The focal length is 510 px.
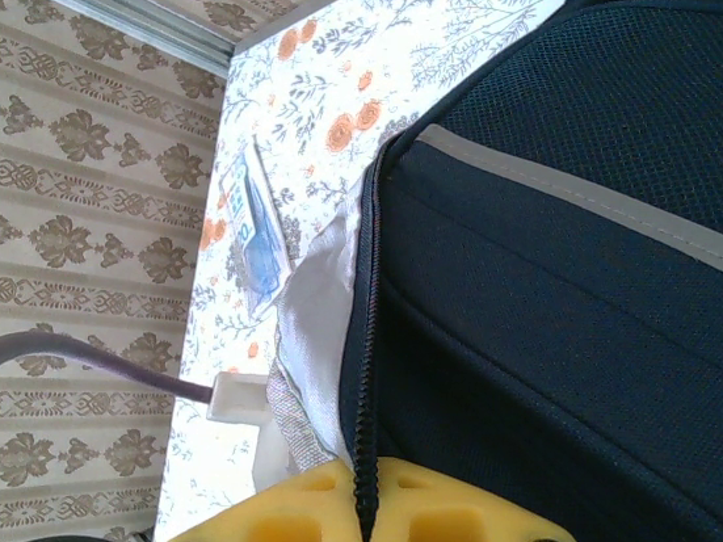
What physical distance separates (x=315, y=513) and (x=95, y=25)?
787mm

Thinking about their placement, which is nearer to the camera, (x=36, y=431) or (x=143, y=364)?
(x=36, y=431)

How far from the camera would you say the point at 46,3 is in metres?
0.641

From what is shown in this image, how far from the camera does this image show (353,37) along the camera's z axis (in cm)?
52.3

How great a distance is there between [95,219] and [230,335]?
262 mm

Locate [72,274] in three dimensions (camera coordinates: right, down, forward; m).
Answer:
(-0.383, 0.005, 0.673)

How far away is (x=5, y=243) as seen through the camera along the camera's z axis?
621mm

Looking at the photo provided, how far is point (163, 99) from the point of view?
0.743 m

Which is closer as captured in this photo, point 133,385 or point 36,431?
point 36,431

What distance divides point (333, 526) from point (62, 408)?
73.4 cm

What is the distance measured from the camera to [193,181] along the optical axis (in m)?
0.779

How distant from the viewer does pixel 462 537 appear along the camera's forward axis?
7.1 centimetres

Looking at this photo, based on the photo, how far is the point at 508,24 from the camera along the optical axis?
38.4 centimetres

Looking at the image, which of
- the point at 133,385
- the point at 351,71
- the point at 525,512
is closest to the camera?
the point at 525,512

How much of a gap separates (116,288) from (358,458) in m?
0.716

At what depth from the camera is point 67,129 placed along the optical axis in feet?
2.173

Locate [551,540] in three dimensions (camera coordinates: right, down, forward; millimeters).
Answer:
(24, 33, 62)

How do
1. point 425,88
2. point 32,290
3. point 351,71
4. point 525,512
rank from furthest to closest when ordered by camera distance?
point 32,290 → point 351,71 → point 425,88 → point 525,512

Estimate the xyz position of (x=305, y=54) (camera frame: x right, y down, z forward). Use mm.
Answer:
(-64, -245, 586)

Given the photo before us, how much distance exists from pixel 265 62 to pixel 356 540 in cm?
67.1

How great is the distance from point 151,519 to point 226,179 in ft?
1.698

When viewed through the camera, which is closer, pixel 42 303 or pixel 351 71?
pixel 351 71

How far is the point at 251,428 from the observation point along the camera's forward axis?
548 millimetres
